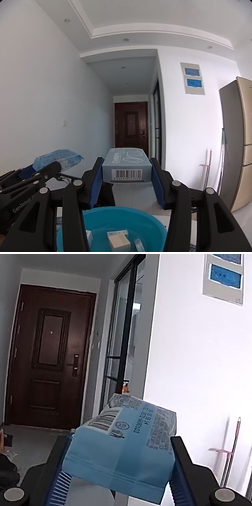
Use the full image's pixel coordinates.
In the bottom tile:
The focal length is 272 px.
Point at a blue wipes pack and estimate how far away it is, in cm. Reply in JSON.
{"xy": [120, 450], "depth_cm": 9.8}
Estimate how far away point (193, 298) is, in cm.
158.6
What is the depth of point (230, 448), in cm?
170.4
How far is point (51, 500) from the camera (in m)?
0.080
